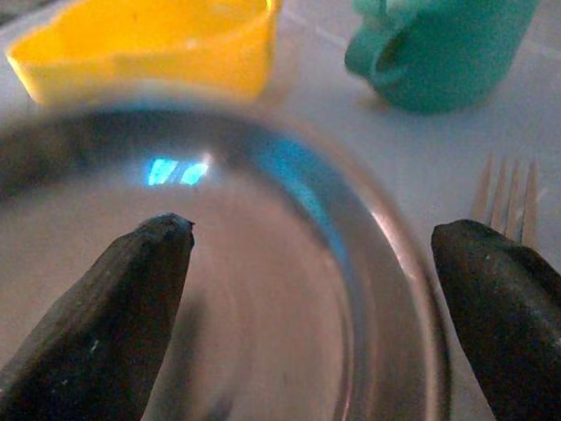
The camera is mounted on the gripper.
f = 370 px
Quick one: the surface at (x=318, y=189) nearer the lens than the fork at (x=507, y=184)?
yes
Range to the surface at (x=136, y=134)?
It's 15.1 cm away.
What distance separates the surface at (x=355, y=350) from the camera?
I'd say 10.0 cm.
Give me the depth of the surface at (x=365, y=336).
The camera is 9.9 cm from the surface at (x=365, y=336).
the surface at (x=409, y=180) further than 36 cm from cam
no
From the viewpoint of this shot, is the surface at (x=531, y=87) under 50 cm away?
yes
